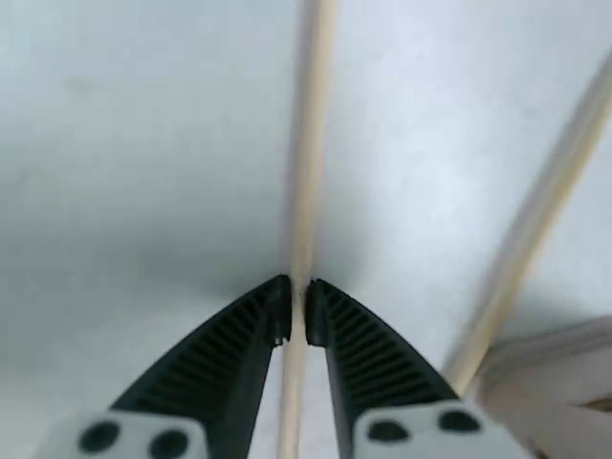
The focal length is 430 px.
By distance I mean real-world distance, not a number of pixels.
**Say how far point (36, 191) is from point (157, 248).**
The distance from point (36, 191) to point (157, 248) is 3.0cm.

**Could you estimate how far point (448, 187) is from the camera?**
Along the camera's viewing axis, point (448, 187) is 11.6cm out.

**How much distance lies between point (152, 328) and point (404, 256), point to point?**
From point (152, 328) to point (404, 256) it is 6.9cm.

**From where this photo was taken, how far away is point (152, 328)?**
Point (152, 328) is at a depth of 11.2cm.

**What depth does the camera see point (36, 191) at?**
Relative to the camera, point (36, 191) sits at a depth of 10.1cm.

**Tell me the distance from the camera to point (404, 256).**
The distance between the lens and point (404, 256) is 11.9cm.

